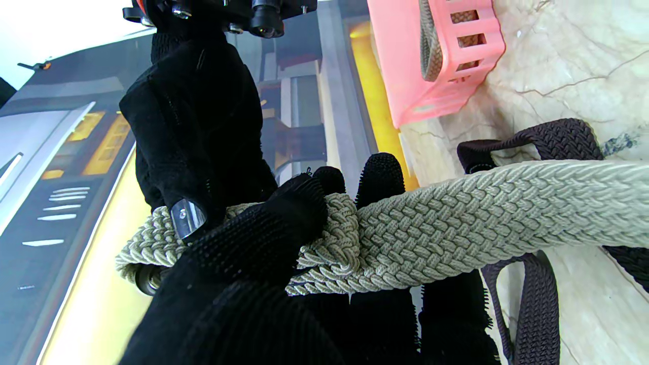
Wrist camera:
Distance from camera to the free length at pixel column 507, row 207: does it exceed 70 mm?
Yep.
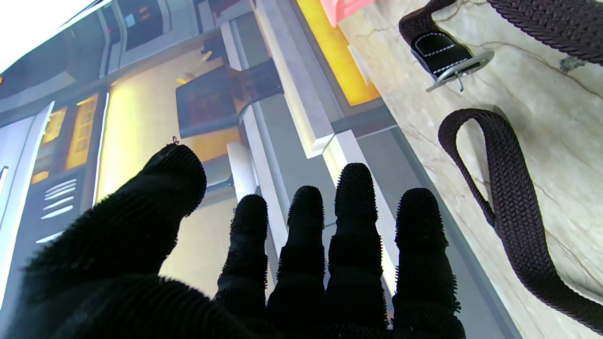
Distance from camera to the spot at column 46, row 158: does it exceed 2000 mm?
Nope.
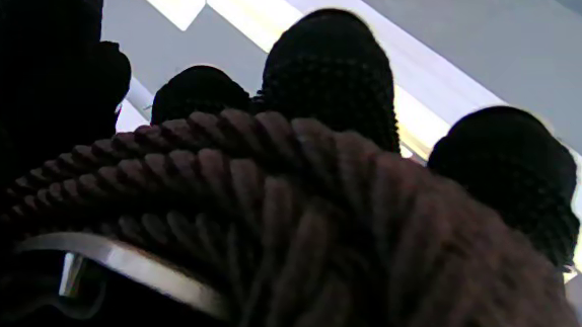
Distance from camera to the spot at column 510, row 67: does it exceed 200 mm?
Yep.
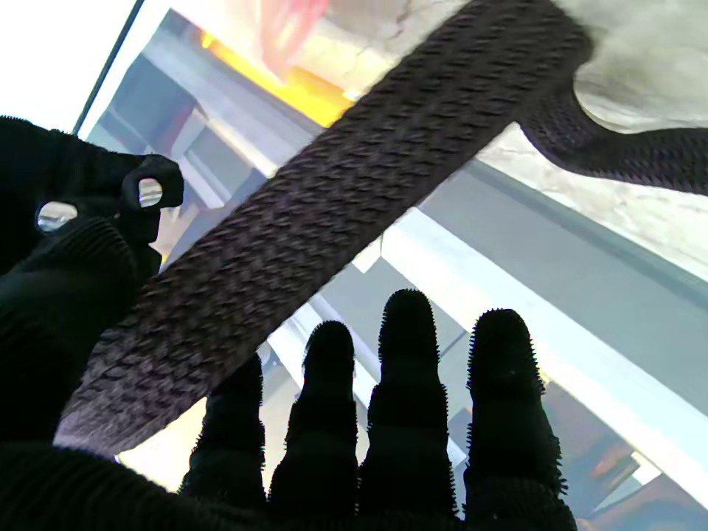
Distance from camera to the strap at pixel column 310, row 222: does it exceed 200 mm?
Nope.
